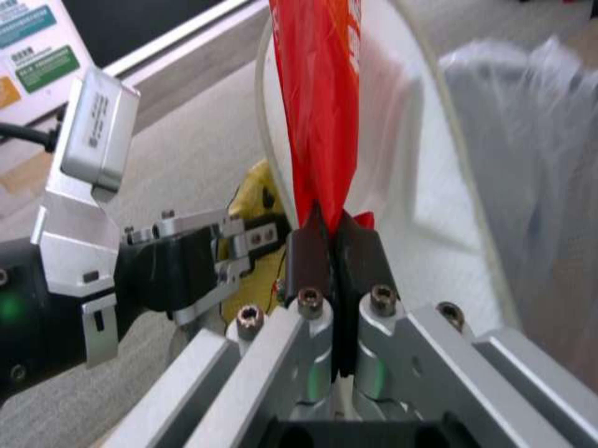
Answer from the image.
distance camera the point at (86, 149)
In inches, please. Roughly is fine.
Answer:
5 in
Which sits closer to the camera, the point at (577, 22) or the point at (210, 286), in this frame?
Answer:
the point at (210, 286)
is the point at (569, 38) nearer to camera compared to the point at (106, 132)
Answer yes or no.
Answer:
no
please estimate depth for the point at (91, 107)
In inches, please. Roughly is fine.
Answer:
5 in
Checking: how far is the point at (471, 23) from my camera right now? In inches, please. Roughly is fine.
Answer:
55 in
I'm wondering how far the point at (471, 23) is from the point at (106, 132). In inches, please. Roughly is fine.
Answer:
66 in
